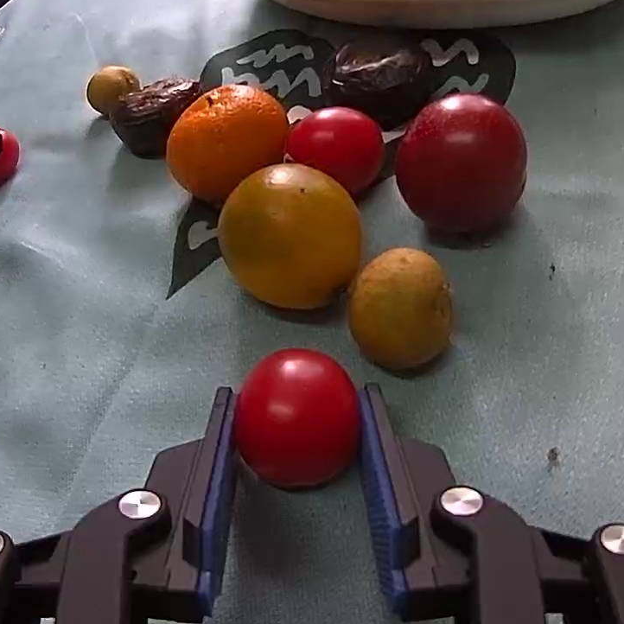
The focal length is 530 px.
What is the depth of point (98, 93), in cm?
24.3
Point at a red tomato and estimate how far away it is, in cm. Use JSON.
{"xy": [296, 417], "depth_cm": 10.7}
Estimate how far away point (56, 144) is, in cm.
25.0
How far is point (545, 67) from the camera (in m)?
0.194
